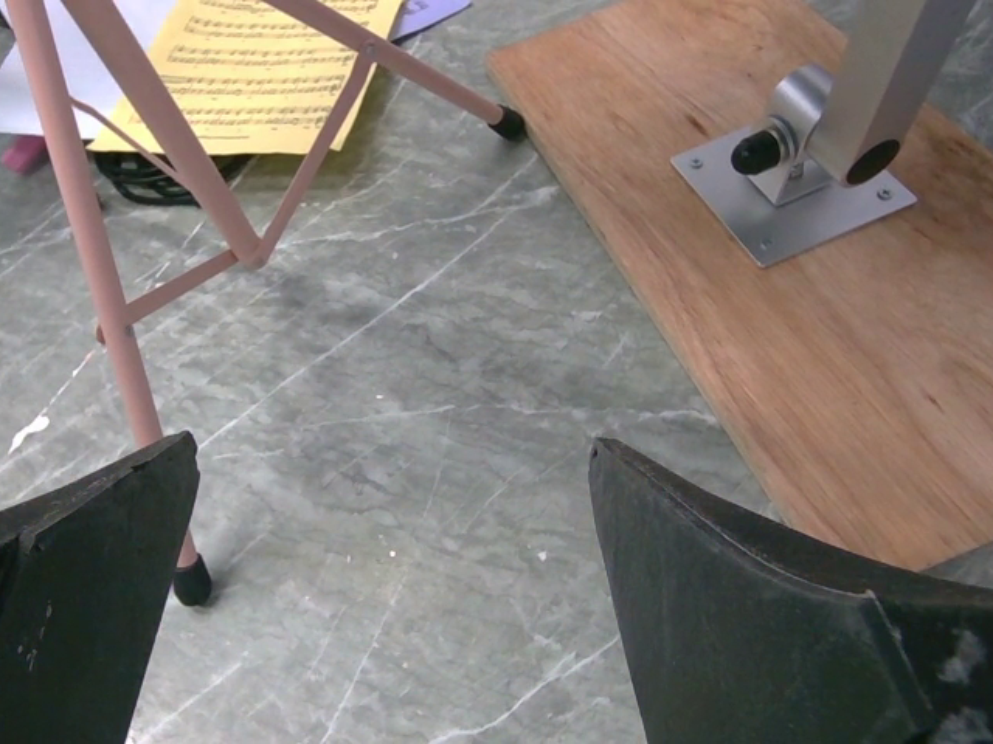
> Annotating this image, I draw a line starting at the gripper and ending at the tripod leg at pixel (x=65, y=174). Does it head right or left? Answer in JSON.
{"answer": "left"}
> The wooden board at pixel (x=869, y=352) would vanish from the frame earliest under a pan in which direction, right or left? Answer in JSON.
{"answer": "left"}
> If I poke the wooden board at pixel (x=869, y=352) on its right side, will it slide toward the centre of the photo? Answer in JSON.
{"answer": "yes"}
